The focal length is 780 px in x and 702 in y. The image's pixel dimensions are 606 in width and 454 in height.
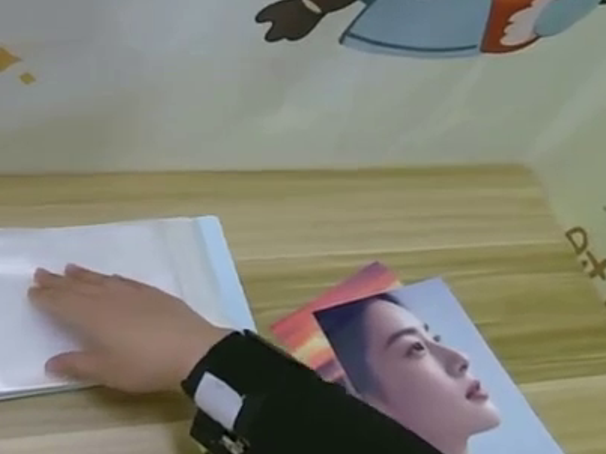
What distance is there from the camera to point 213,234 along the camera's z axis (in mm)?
648

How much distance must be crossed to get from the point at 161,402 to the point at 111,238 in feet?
0.487

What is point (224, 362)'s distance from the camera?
455mm

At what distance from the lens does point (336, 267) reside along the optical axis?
0.666 meters

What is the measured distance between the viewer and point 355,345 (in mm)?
628

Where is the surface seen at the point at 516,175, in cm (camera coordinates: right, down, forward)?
(20.8, -5.9, 79.8)

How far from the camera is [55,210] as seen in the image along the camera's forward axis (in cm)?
62.3

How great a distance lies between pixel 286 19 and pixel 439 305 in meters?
0.302

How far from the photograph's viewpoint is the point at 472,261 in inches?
28.04

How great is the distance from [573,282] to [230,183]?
31.9 cm

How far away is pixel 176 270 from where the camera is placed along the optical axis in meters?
0.614

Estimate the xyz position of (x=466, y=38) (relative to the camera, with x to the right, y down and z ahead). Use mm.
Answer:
(123, -159, 595)

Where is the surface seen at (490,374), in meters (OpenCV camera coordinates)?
(0.144, 0.127, 0.645)

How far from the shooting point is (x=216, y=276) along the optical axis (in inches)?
24.56

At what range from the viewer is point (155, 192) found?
2.192 feet
